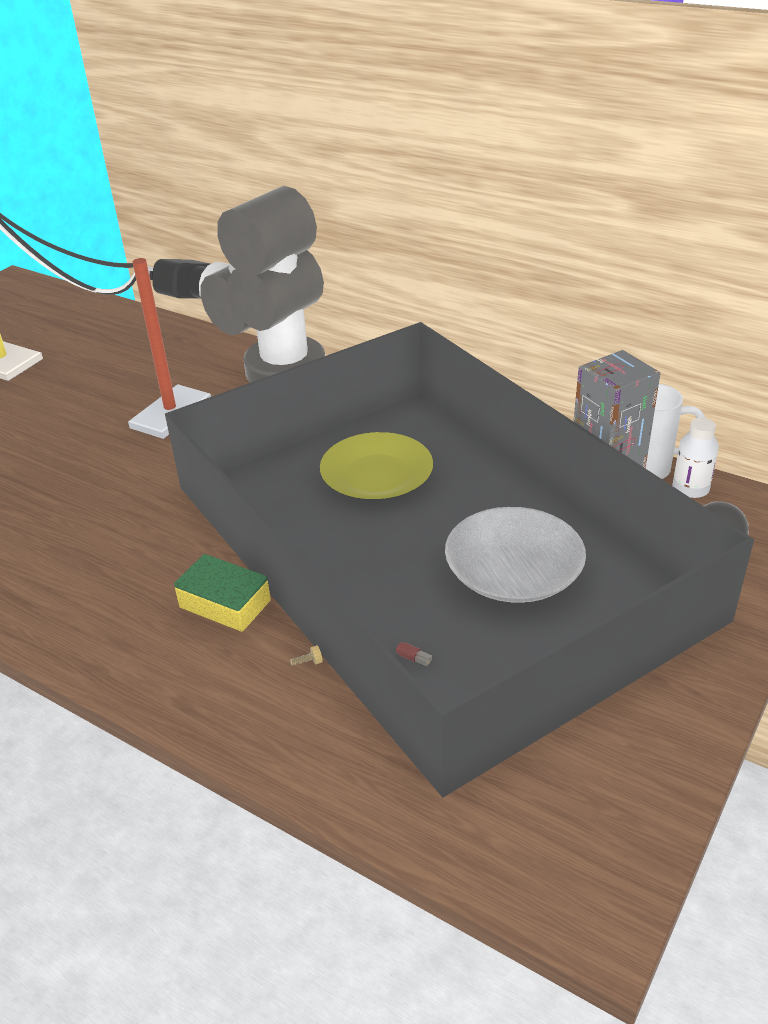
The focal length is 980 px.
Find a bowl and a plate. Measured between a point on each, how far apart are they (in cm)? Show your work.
Bowl: at (515, 554), depth ≈ 118.4 cm
Plate: at (376, 465), depth ≈ 133.7 cm
Gap in the image plane ≈ 20.4 cm
Depth gap = 133.7 - 118.4 = 15.3 cm
Distance = sqrt(gap in the image plane^2 + depth gap^2) = sqrt(20.4^2 + 15.3^2) = 25.5 cm
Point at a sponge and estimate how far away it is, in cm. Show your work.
Position in the image: (223, 592)
Edge pixels: (182, 575), (263, 607)
Size in the image = sqrt((263 - 182)^2 + (607 - 575)^2) = 87 px
Actual size ≈ 10.0 cm
Distance = focal length * actual size / size in the image = 980 * 10.0 / 87 = 112.6 cm
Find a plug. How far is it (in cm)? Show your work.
Position in the image: (413, 653)
Edge pixels: (397, 646), (429, 662)
Size in the image = sqrt((429 - 397)^2 + (662 - 646)^2) = 36 px
Actual size ≈ 3.9 cm
Distance = focal length * actual size / size in the image = 980 * 3.9 / 36 = 106.2 cm
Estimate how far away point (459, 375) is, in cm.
137.3
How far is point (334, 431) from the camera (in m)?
1.413
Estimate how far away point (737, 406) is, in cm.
157.5
